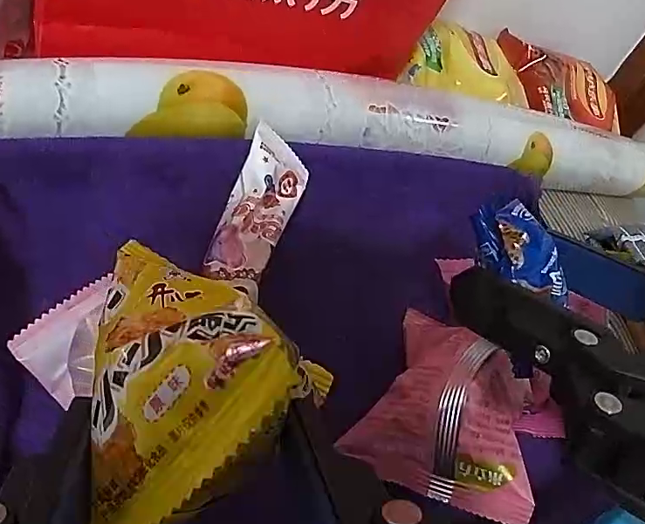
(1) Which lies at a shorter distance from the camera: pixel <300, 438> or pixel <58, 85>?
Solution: pixel <300, 438>
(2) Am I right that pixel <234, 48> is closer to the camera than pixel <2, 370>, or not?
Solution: no
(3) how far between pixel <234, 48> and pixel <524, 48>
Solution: 34.1 cm
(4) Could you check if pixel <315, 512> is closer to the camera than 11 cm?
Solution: yes
